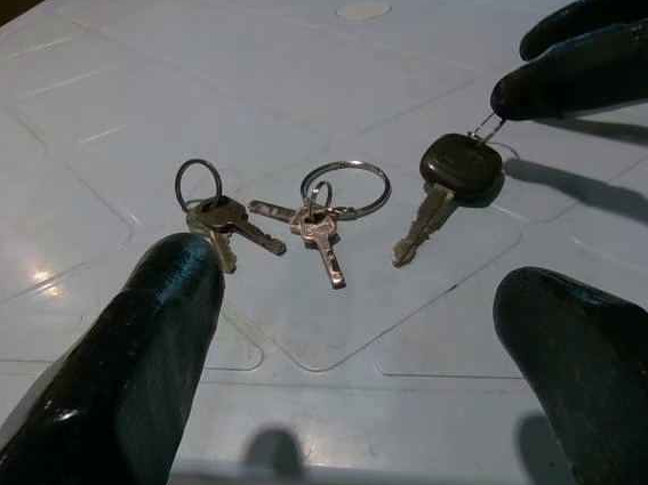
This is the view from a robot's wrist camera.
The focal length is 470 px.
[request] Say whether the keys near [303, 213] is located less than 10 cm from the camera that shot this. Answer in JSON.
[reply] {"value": false}
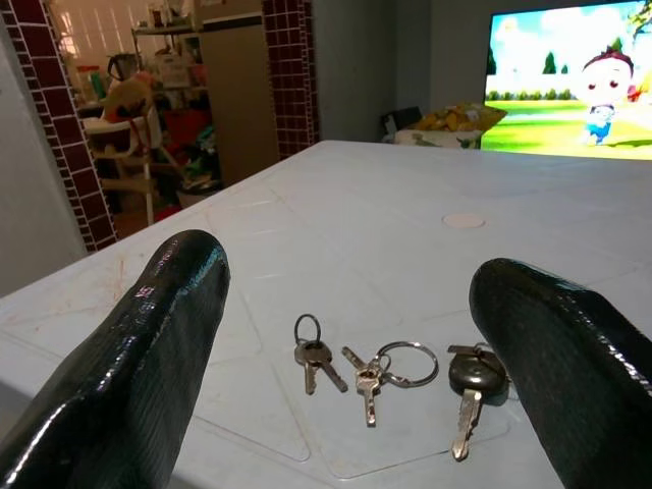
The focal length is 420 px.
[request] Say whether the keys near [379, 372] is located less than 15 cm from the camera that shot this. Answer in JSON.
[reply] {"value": false}
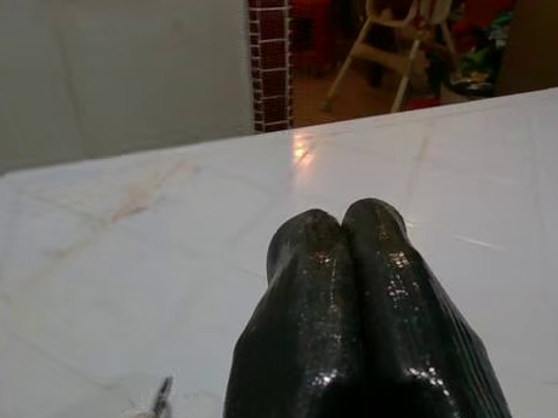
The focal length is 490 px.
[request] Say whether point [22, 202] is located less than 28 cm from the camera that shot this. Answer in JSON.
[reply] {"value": false}
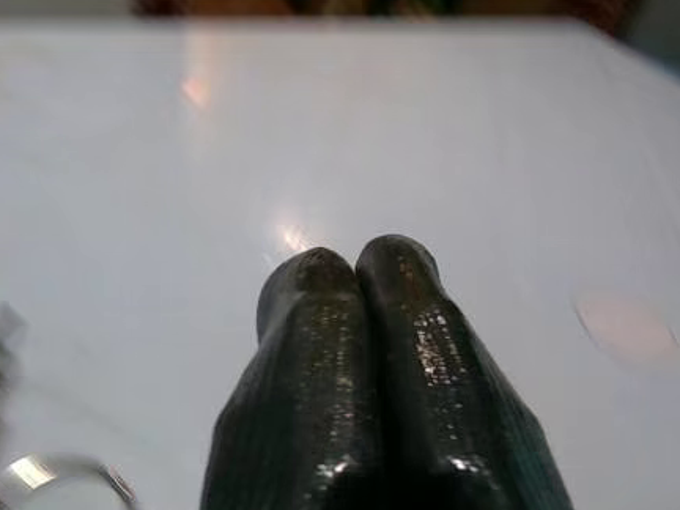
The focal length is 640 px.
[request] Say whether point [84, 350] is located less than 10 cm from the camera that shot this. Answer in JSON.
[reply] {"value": false}
